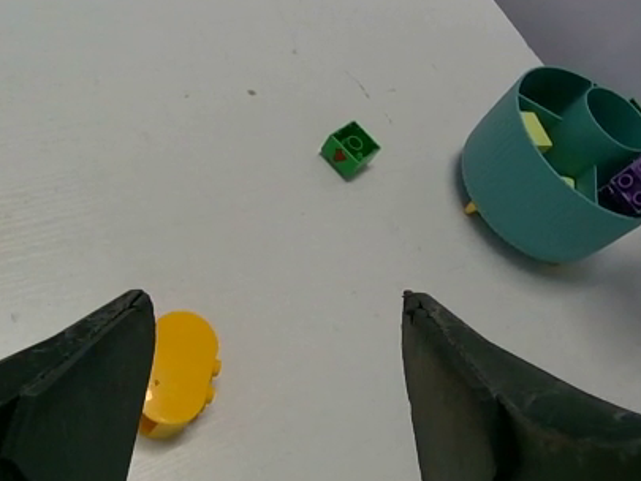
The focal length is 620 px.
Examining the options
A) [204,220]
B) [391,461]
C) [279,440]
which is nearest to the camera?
[279,440]

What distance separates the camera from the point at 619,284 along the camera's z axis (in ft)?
1.862

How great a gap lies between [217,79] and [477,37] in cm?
33.5

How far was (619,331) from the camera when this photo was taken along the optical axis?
536 mm

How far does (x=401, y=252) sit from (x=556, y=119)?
158 mm

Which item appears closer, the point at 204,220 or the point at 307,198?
the point at 204,220

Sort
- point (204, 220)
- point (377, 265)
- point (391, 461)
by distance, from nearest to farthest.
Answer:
point (391, 461), point (204, 220), point (377, 265)

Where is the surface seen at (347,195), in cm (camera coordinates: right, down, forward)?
(2.1, -3.5, 48.3)

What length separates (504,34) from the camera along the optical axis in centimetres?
71.2

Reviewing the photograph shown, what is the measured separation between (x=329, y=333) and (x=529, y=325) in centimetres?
17.7

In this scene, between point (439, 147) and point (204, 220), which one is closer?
point (204, 220)

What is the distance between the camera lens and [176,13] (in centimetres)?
50.3

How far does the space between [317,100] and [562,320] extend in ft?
0.891

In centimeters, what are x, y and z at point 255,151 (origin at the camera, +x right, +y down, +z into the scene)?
(-4.9, -6.7, 46.5)

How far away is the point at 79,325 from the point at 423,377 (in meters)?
0.067

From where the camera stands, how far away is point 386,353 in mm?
424

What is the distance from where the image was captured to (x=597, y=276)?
0.561 meters

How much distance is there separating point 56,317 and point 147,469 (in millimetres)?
98

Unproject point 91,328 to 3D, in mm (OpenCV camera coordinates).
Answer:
(-43, 16, 115)

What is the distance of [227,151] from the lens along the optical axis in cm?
45.3

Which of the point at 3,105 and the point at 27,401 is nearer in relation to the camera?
the point at 27,401

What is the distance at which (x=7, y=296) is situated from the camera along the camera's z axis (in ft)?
1.103

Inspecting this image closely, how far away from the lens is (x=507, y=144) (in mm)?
472
